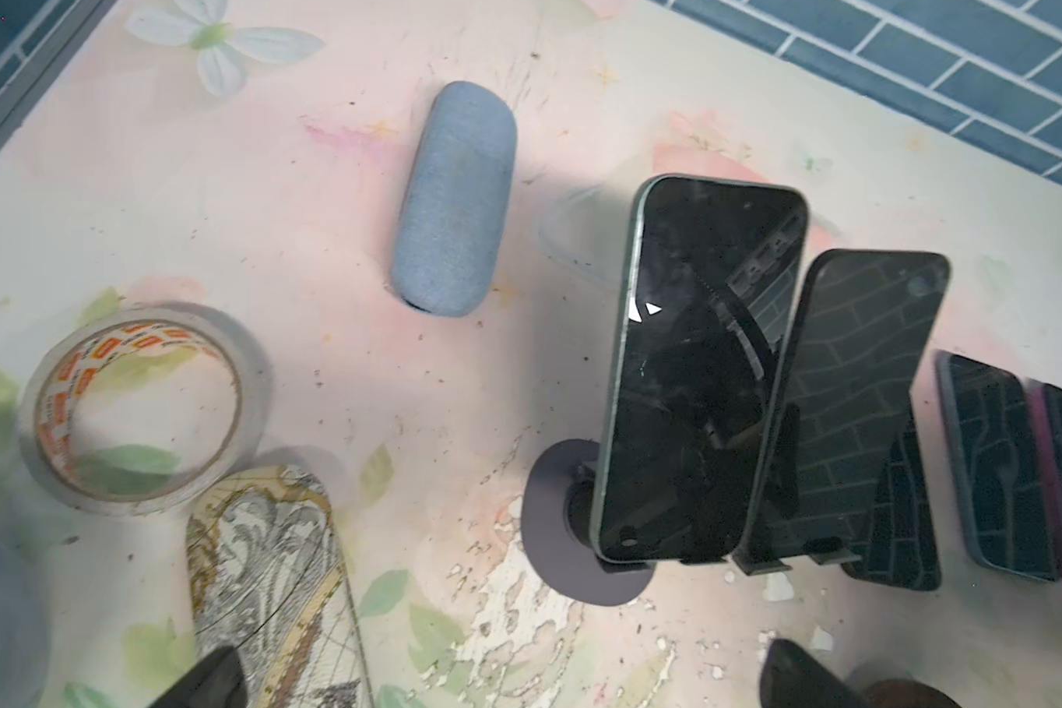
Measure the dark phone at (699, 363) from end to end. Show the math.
Real size ≈ 14.4 cm
Endpoints: (672, 558), (725, 181)
Size in the image = √((725 − 672)² + (558 − 181)²) = 381 px
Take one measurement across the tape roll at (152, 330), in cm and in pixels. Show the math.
Real size ≈ 9.1 cm
Endpoints: (103, 320), (182, 503)
Size in the image = √((182 − 103)² + (503 − 320)²) = 199 px
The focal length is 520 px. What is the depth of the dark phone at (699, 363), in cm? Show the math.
Depth = focal length × real size / size in the image = 520 × 14.4 / 381 = 19.7 cm
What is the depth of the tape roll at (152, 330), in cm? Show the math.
Depth = focal length × real size / size in the image = 520 × 9.1 / 199 = 23.8 cm
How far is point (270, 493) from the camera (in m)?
0.228
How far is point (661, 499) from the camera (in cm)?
21.6
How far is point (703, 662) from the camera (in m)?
0.282
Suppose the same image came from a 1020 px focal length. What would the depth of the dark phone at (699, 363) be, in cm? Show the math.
Depth = focal length × real size / size in the image = 1020 × 14.4 / 381 = 38.6 cm
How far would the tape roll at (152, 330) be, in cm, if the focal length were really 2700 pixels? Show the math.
Depth = focal length × real size / size in the image = 2700 × 9.1 / 199 = 123.5 cm
